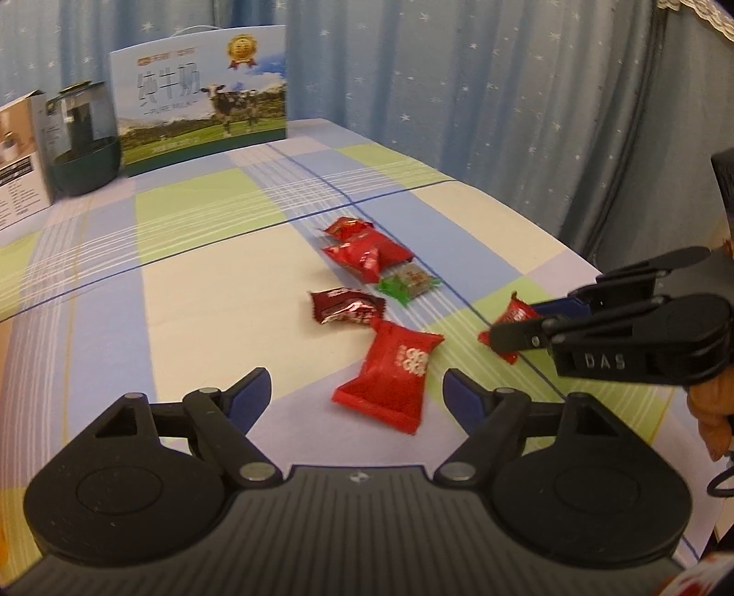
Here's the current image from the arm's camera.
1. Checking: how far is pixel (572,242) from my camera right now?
114.1 cm
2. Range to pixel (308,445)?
15.8 cm
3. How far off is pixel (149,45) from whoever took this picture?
31.6 cm
